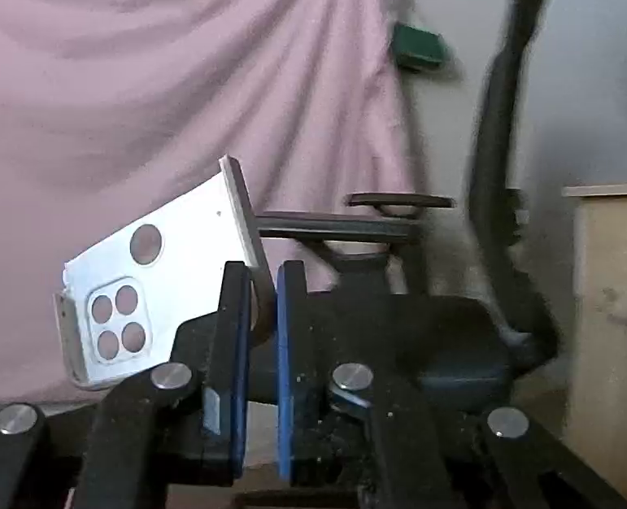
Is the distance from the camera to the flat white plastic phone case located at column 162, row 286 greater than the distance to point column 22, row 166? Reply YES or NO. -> NO
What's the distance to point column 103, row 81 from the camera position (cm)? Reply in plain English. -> The distance from the camera to point column 103, row 81 is 98.6 centimetres.
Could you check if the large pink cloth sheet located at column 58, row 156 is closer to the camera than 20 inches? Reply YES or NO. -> NO
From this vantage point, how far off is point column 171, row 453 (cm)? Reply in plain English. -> From the viewpoint of this photo, point column 171, row 453 is 6.8 centimetres away.
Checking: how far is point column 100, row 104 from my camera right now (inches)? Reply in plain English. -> Seen from the camera, point column 100, row 104 lies at a depth of 38.8 inches.
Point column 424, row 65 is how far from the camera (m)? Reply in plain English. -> The camera is separated from point column 424, row 65 by 1.139 metres.
